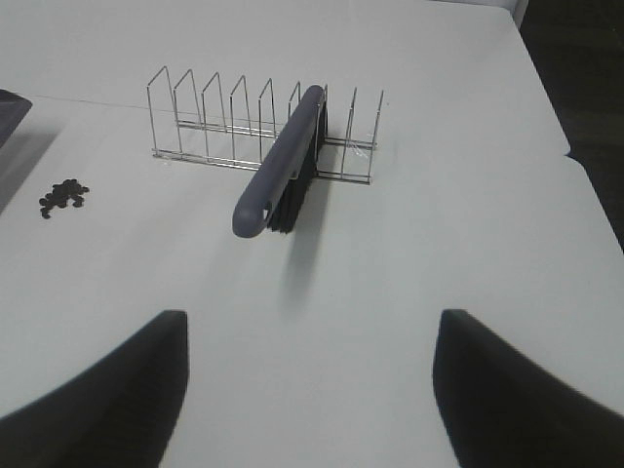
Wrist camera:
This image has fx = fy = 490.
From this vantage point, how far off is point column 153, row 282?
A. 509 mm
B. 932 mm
A
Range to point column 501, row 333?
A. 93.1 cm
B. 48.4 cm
B
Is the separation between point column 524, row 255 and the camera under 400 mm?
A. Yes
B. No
B
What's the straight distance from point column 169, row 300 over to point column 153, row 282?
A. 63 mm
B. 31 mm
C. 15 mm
B
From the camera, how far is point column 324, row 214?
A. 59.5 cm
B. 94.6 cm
A
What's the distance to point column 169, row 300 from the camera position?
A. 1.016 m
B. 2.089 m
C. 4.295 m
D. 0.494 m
D
